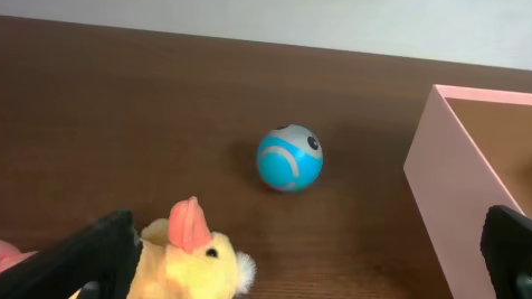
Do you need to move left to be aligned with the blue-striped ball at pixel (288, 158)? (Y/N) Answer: Y
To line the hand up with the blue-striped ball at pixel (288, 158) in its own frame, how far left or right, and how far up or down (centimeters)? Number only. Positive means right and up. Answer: -2.1, -10.3
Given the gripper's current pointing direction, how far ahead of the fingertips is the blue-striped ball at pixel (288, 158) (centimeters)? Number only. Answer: 17.5
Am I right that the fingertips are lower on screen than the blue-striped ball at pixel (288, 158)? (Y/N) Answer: Y
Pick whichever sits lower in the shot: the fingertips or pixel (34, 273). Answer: pixel (34, 273)
